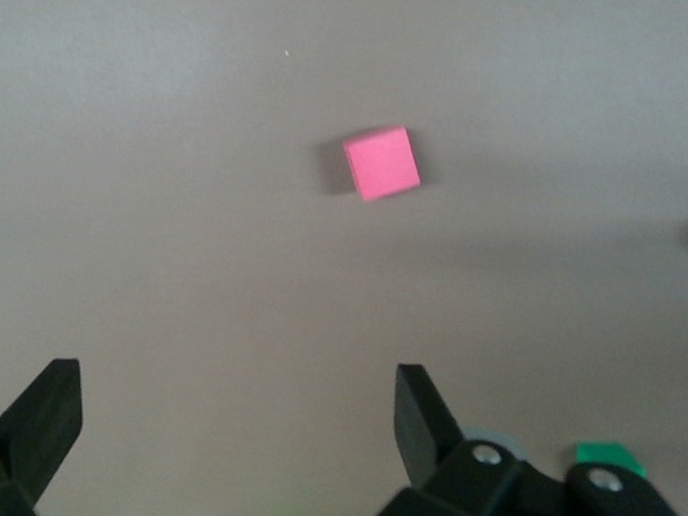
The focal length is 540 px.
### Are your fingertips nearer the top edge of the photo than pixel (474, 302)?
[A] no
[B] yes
A

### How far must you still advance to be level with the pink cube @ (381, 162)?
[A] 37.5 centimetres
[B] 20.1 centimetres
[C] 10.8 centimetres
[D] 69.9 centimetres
A

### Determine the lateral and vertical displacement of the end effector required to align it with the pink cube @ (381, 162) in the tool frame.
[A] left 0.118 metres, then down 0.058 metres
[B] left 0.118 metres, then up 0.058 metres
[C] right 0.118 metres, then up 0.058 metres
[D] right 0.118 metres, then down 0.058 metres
C

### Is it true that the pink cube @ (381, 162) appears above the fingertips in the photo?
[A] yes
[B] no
A

